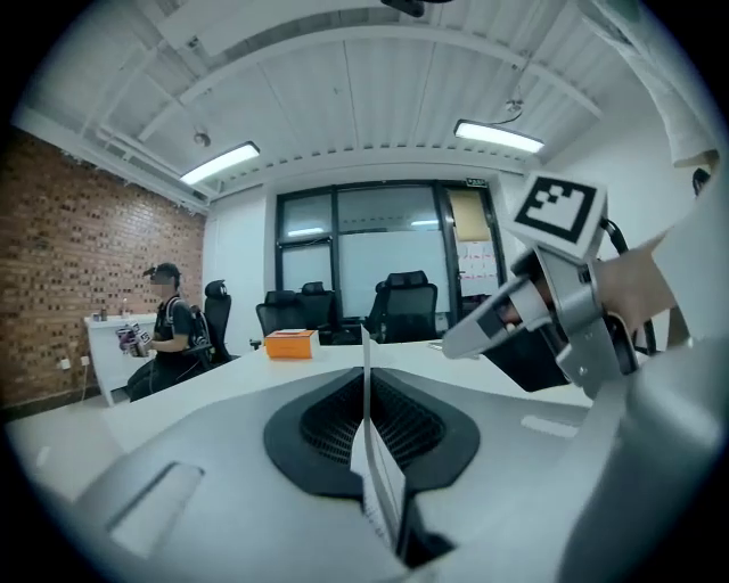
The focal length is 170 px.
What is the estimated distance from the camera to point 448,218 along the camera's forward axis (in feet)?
7.504

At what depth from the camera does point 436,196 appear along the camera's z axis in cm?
231.7

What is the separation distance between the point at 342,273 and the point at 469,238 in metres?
1.943

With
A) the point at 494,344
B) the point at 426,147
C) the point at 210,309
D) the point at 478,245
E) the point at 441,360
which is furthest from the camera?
the point at 478,245

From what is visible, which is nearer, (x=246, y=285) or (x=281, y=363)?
(x=281, y=363)

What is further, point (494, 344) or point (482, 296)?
point (482, 296)

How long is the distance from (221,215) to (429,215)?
3.276 m

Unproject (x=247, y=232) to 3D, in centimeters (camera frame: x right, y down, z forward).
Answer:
(-170.1, -76.7, 211.6)

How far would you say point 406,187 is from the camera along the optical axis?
7.808ft

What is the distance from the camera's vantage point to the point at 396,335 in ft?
4.559

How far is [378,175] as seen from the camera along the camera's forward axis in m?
2.238

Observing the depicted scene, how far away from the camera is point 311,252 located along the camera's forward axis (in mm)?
2386

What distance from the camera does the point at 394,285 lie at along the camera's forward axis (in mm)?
1473

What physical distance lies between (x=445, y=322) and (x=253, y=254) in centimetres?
284.8

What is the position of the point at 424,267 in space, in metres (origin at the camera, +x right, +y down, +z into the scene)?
(0.807, -0.270, 2.318)

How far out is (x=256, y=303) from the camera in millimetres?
2065

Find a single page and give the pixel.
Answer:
(366, 366)

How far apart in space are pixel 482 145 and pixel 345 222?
7.569ft
